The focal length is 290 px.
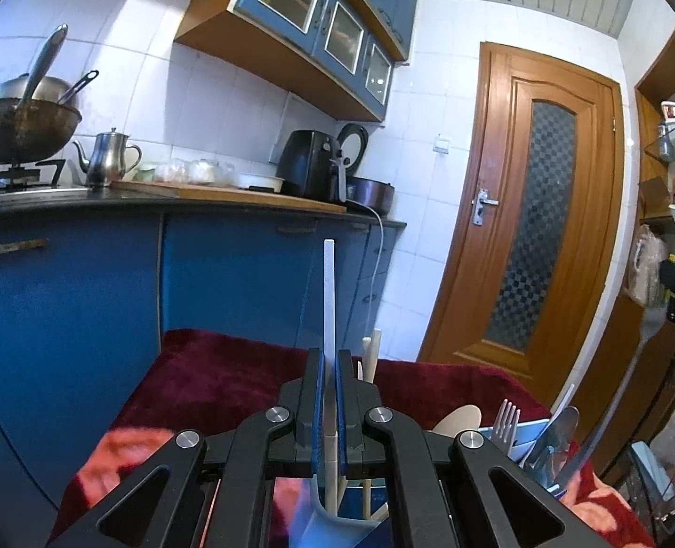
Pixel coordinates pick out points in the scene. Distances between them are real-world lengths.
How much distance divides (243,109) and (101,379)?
1.07 meters

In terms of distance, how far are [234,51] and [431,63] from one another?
1096mm

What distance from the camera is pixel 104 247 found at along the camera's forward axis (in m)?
0.32

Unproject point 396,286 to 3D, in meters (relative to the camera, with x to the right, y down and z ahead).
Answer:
(0.314, 0.065, 1.537)

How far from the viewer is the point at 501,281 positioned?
125.5 centimetres

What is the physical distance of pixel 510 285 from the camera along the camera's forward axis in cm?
124.1

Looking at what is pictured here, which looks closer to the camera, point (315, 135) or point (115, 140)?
point (115, 140)

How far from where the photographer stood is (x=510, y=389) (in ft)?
1.31

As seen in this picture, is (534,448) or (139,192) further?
(139,192)

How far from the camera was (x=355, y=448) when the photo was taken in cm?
7.0

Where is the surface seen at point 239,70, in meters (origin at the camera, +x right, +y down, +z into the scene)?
(-0.383, -0.813, 0.899)

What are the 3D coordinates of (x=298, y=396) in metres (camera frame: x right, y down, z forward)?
(-0.013, 0.041, 0.091)

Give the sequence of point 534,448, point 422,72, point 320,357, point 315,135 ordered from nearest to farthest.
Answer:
point 320,357
point 534,448
point 315,135
point 422,72

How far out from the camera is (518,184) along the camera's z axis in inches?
45.37

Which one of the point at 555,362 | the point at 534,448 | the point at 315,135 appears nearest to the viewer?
the point at 534,448

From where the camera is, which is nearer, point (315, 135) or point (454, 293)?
point (315, 135)

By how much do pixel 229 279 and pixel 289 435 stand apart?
1.808 ft

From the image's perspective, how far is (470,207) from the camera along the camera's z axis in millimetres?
1285

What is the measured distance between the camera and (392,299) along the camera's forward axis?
5.104ft

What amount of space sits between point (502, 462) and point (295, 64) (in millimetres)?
1156

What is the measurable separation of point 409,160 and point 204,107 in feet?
3.37

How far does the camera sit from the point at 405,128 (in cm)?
139.6

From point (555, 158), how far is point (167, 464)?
1.61 meters
